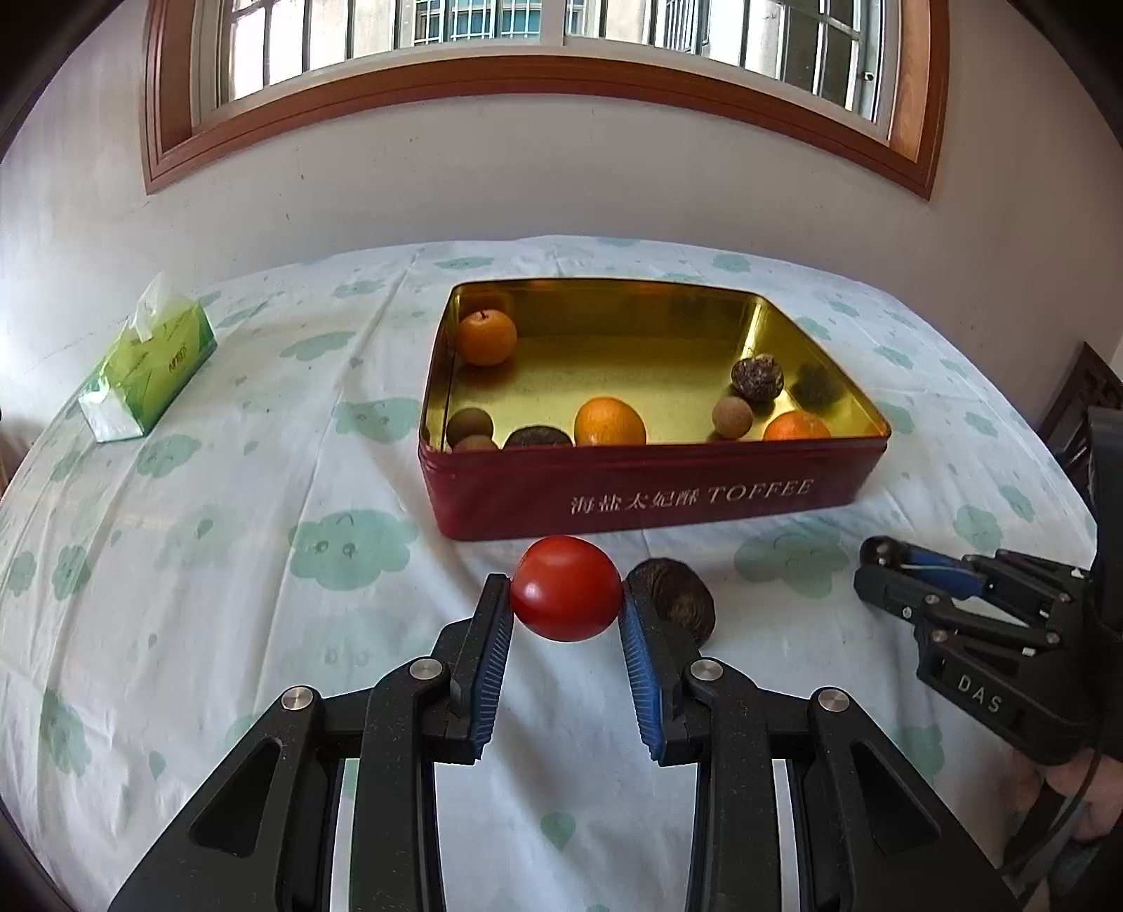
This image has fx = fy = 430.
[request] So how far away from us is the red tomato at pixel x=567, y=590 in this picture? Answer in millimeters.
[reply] I'd estimate 105 mm.
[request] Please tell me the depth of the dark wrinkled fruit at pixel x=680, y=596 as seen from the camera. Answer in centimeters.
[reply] It's about 14.3 cm away.
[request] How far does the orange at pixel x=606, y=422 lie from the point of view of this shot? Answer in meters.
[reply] It's 0.197 m away.
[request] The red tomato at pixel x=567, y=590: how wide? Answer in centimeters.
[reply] About 2.9 cm.
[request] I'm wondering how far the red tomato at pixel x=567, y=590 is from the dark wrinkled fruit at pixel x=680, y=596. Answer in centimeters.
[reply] I'd say 5.7 cm.
